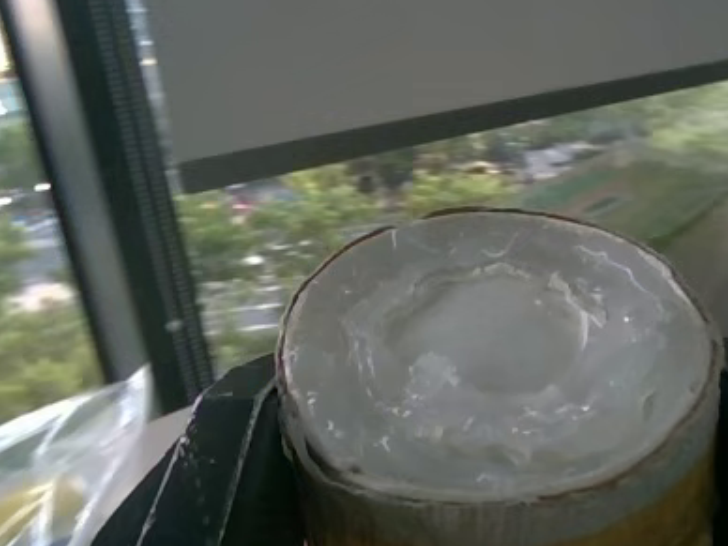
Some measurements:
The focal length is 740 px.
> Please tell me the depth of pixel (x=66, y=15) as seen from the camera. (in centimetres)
66.1
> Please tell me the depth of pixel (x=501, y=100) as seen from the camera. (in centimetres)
83.3
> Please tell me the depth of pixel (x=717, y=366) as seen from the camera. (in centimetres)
7.0
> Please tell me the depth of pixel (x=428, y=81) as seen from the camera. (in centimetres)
78.5
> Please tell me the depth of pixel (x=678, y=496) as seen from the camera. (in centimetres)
6.5
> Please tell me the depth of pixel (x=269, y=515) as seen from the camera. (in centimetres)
7.1
